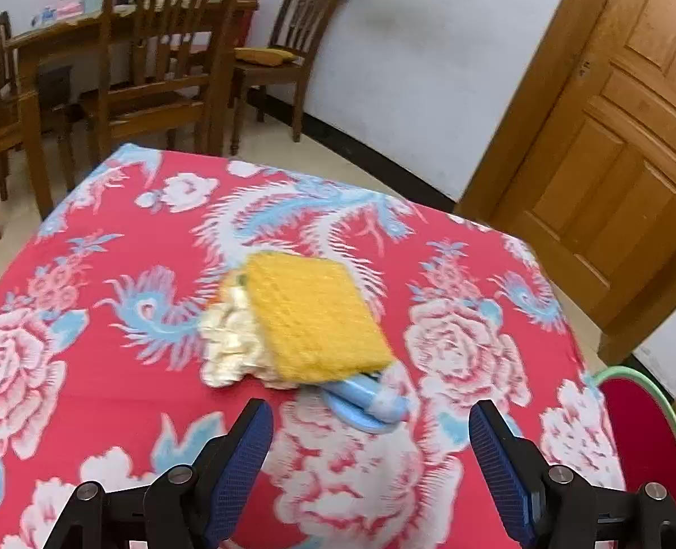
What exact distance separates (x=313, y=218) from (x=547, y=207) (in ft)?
4.672

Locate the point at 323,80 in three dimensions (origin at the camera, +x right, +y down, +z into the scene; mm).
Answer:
(-102, -1024, 1640)

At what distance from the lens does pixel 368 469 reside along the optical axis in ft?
0.585

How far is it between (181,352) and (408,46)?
155.1 centimetres

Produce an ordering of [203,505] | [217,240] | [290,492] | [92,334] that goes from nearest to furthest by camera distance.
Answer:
[203,505] → [290,492] → [92,334] → [217,240]

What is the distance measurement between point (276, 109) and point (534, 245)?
1.622 m

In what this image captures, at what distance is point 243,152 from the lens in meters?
1.594

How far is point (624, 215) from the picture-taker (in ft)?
3.542

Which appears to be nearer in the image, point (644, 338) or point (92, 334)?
point (92, 334)

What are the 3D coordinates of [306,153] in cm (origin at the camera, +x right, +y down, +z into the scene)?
(-17.1, -62.1, 170.8)

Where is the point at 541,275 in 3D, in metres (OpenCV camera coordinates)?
(0.255, -0.004, 0.386)

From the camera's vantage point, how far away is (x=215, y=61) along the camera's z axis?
856 millimetres

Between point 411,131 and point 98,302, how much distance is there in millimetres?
1487

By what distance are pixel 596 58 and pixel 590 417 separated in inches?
59.32

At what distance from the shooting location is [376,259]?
31.8cm

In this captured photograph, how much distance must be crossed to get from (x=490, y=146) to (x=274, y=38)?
127.5 centimetres

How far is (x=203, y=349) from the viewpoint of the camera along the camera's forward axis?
8.33 inches

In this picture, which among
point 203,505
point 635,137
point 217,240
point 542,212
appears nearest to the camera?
point 203,505

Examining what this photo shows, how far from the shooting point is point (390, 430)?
198mm

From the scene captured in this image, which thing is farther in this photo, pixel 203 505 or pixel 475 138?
pixel 475 138

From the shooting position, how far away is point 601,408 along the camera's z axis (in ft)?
0.801

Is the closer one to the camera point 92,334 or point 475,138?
point 92,334

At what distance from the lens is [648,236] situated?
39.88 inches
